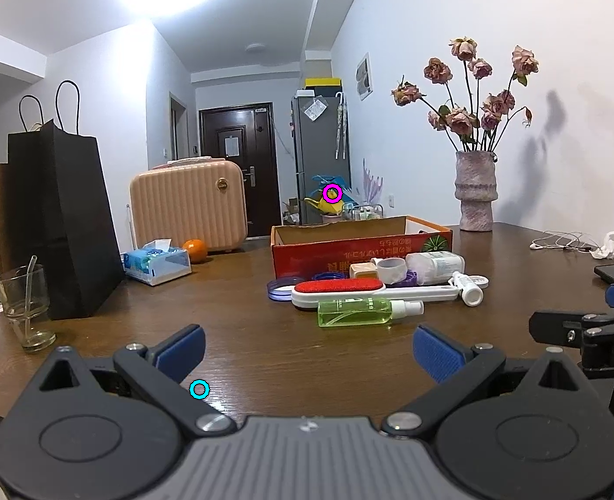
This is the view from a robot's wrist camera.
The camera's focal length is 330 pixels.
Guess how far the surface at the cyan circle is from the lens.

The camera is separated from the surface at the cyan circle by 0.27 meters.

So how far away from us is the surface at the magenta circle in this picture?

Seen from the camera, the surface at the magenta circle lies at a depth of 3.04 meters.

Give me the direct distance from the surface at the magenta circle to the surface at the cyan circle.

The surface at the magenta circle and the surface at the cyan circle are 2.86 meters apart.

